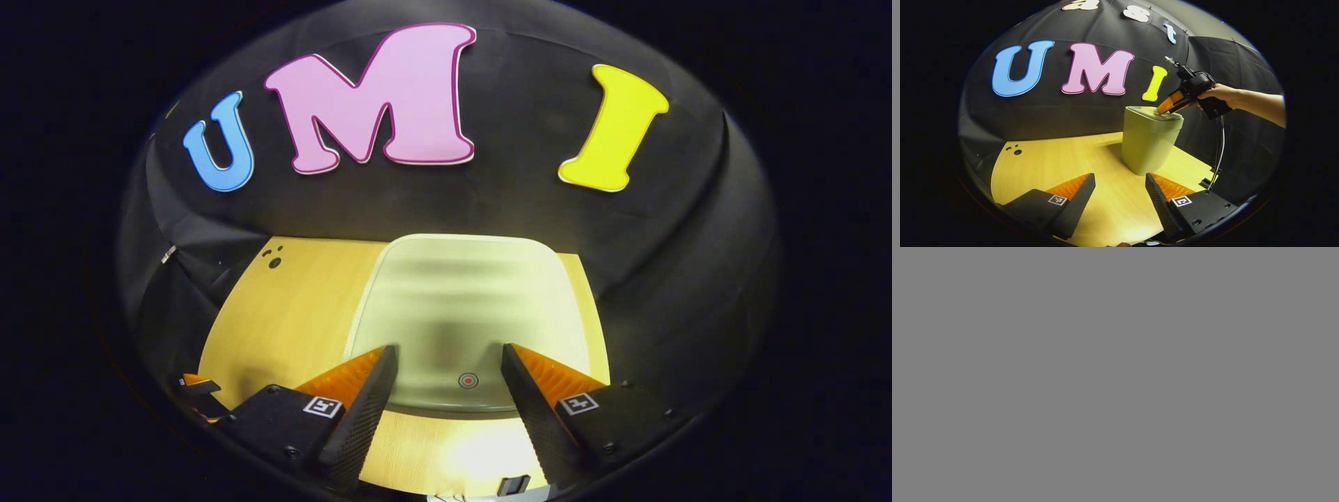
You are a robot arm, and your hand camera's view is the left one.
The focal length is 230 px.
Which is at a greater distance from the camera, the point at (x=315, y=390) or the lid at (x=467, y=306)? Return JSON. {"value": "lid at (x=467, y=306)"}
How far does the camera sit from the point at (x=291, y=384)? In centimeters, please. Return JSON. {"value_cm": 32.5}
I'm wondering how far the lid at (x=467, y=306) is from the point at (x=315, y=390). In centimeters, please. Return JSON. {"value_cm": 14.6}
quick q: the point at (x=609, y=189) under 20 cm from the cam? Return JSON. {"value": false}
